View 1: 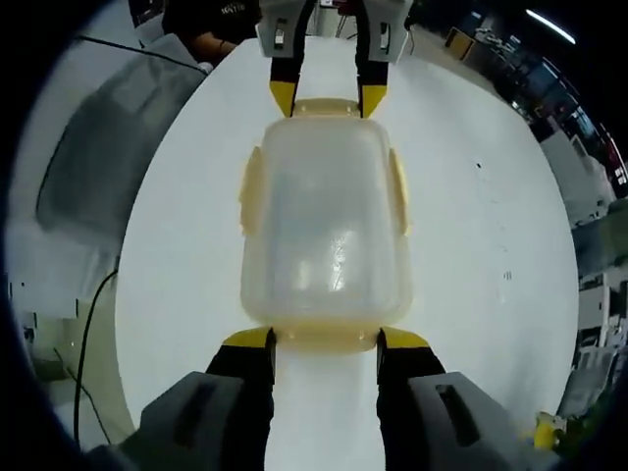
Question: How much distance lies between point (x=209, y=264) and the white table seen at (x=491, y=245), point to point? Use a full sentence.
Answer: Measured point to point, point (x=209, y=264) and the white table seen at (x=491, y=245) are 399 mm apart.

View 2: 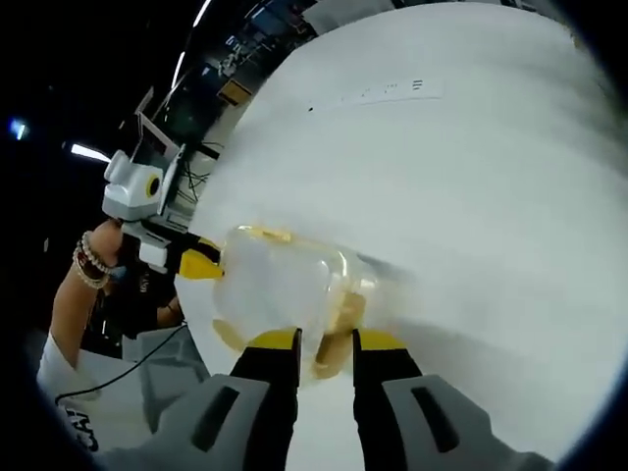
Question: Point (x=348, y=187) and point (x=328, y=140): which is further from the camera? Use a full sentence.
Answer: Of the pair point (x=348, y=187) and point (x=328, y=140), the one farther out is point (x=328, y=140).

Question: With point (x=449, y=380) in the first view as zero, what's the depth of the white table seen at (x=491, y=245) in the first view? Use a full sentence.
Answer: The camera's distance to the white table seen at (x=491, y=245) in the first view is greater than its distance to point (x=449, y=380) in the first view by 199 mm.

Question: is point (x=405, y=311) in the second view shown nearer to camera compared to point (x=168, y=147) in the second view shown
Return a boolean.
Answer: true

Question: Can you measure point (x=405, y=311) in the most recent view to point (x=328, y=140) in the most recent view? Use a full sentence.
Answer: Point (x=328, y=140) in the most recent view lies at a distance from point (x=405, y=311) in the most recent view of about 256 mm.

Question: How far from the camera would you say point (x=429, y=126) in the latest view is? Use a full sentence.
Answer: Point (x=429, y=126) in the latest view lies at roughly 190 mm from the camera.

